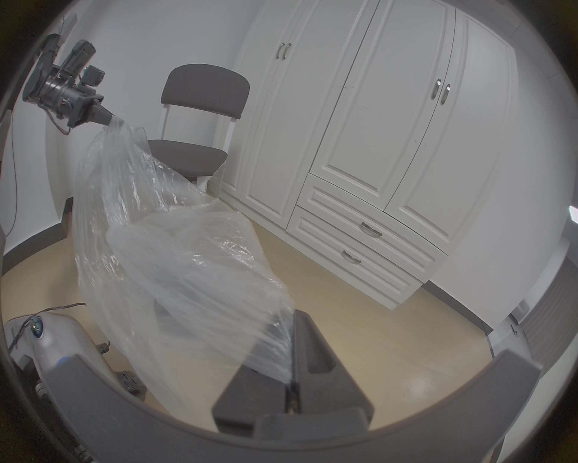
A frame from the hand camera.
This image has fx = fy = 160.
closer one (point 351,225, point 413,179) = point 413,179
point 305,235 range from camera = 88 cm
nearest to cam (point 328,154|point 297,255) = point 328,154
